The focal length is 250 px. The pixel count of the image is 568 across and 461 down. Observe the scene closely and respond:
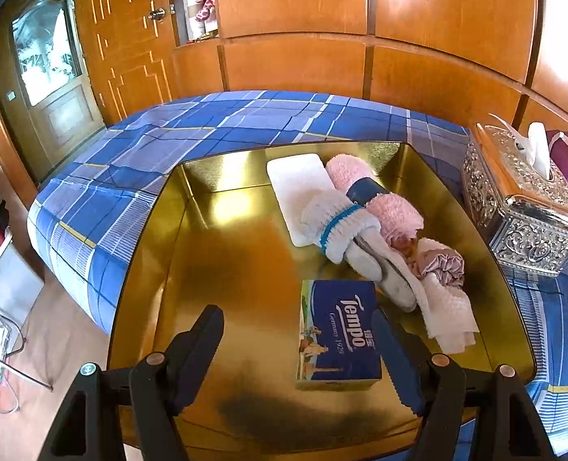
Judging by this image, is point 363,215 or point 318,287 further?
point 363,215

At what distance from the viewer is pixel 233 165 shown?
277 millimetres

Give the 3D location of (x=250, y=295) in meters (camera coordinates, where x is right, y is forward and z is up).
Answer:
(-0.028, 0.205, -0.055)

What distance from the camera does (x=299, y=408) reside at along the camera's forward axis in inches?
5.51

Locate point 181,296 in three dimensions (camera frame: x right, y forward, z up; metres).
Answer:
(-0.093, 0.209, -0.059)

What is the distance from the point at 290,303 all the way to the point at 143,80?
1.519 meters

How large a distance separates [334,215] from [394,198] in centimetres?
7.0

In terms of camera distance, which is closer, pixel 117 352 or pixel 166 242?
pixel 117 352

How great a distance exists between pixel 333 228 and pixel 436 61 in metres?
0.502

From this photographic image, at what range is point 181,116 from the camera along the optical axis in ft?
1.740

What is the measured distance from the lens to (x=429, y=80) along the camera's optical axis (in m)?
0.413

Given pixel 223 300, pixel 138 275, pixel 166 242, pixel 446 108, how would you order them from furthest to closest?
pixel 446 108
pixel 166 242
pixel 223 300
pixel 138 275

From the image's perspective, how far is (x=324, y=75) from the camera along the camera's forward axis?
20.15 inches

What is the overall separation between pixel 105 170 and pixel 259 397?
487 mm

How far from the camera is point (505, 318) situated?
0.118m

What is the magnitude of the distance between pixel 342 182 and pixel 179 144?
32.7 centimetres

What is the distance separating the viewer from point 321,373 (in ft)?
0.384

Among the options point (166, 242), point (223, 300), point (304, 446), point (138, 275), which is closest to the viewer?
point (304, 446)

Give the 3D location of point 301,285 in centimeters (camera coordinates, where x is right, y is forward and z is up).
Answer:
(1.4, 20.8, -4.6)

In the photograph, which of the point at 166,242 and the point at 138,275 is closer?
the point at 138,275

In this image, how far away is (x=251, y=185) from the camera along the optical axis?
297 millimetres

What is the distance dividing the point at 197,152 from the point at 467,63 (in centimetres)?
58.1

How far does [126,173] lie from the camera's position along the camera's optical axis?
37.3 centimetres
